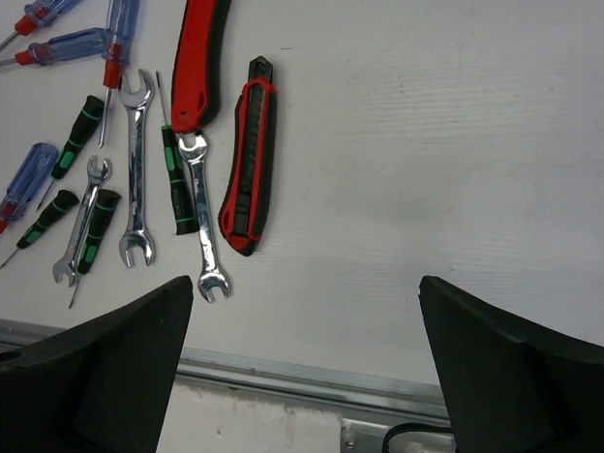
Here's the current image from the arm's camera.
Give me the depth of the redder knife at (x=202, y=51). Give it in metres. Approximately 0.301 metres
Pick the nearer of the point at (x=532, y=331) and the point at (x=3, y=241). The point at (x=532, y=331)
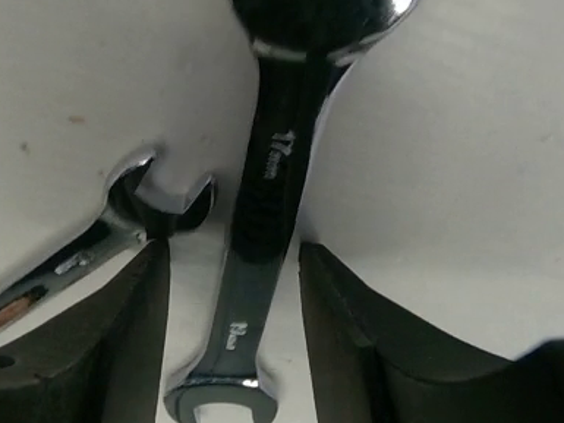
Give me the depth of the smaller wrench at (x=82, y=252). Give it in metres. Approximately 0.145 metres
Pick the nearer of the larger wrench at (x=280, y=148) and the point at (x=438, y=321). The larger wrench at (x=280, y=148)
